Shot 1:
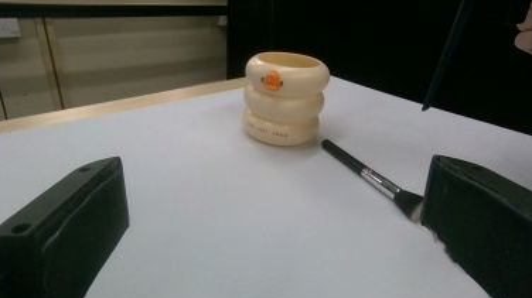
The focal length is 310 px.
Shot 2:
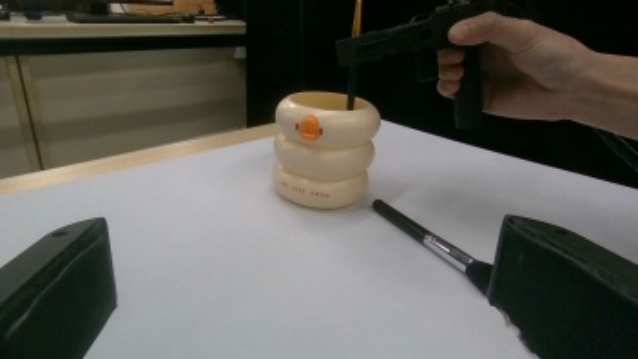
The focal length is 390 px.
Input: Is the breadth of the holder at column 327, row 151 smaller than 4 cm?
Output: Nope
